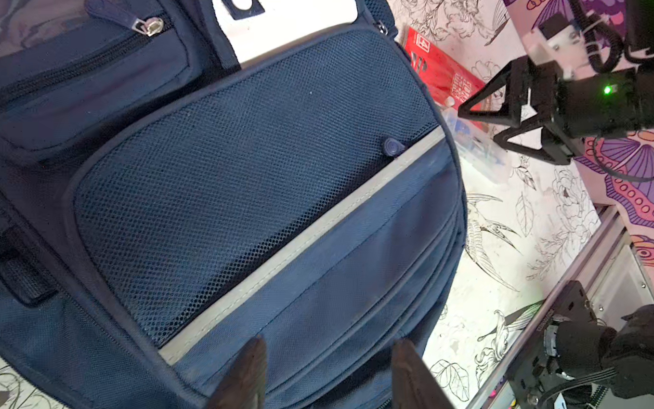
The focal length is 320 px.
please estimate depth for the spot at pixel (526, 6)
55.6 cm
What's the depth to the spot at pixel (509, 95)?
32.6 cm
Could you check which is nearer to the camera, the spot at pixel (495, 197) or the spot at pixel (21, 141)?
The spot at pixel (21, 141)
